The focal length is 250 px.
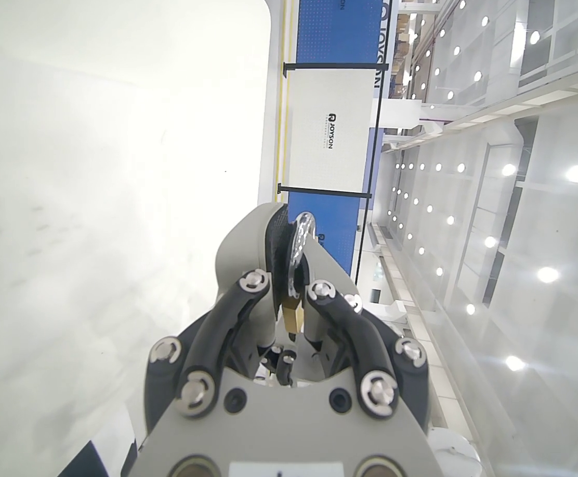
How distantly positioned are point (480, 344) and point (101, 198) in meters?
6.017

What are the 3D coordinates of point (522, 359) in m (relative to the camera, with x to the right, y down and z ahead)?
(3.660, 1.911, 3.641)

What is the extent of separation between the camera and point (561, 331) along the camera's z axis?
312.5 centimetres

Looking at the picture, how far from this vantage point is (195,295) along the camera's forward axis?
16.56 inches

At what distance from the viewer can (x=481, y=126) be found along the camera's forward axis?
191.83 inches

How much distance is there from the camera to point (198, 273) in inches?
16.48

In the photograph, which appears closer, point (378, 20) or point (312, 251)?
point (312, 251)

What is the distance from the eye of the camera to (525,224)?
12.637 feet

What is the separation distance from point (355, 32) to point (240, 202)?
2.774 m

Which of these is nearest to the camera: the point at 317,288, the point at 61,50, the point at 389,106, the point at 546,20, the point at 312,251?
the point at 317,288

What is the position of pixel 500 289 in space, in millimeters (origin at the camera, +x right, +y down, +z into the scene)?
(3747, 907, 4209)

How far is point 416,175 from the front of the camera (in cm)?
688.2

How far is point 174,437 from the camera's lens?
5.5 centimetres

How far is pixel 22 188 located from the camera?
155 mm

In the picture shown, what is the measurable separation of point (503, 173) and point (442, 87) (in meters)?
2.679

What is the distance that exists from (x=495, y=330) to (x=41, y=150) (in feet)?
19.009

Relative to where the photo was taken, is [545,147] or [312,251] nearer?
[312,251]

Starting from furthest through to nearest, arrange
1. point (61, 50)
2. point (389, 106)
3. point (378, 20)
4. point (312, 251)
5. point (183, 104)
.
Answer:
1. point (389, 106)
2. point (378, 20)
3. point (183, 104)
4. point (61, 50)
5. point (312, 251)

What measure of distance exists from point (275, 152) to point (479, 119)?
432.1 cm

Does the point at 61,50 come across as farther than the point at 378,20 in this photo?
No

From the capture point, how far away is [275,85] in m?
2.474

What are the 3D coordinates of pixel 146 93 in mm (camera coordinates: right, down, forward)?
(-144, -146, 240)

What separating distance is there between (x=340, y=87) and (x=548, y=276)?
407.6 centimetres
